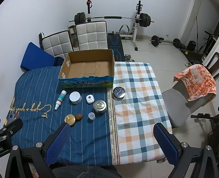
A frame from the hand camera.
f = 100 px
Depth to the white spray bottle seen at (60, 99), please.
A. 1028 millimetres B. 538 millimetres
B. 538 millimetres
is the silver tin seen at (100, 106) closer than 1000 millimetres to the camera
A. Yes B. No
A. Yes
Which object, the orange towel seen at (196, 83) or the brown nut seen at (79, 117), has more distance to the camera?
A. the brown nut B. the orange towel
B. the orange towel
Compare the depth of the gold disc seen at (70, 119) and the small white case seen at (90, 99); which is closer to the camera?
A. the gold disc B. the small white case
A. the gold disc
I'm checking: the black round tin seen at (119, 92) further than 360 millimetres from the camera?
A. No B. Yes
B. Yes
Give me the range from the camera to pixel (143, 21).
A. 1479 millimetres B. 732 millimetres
A. 1479 millimetres
